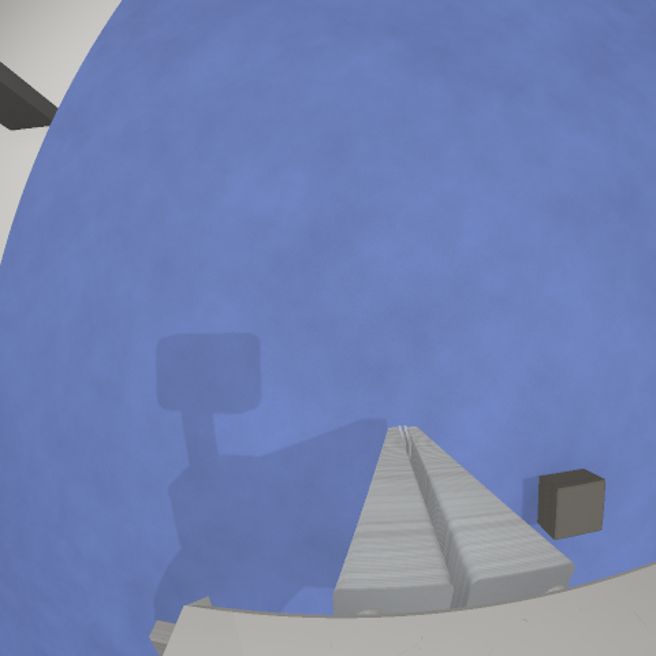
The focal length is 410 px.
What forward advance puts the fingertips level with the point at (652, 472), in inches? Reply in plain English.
The axial distance from the jaws to the point at (652, 472) is 0.2 inches.
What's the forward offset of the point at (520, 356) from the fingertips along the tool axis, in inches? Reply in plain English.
Along the gripper's pointing direction, the point at (520, 356) lies ahead of the fingertips by 1.3 inches.
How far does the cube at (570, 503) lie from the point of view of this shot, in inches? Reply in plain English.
The camera sees the cube at (570, 503) at a depth of 5.9 inches.
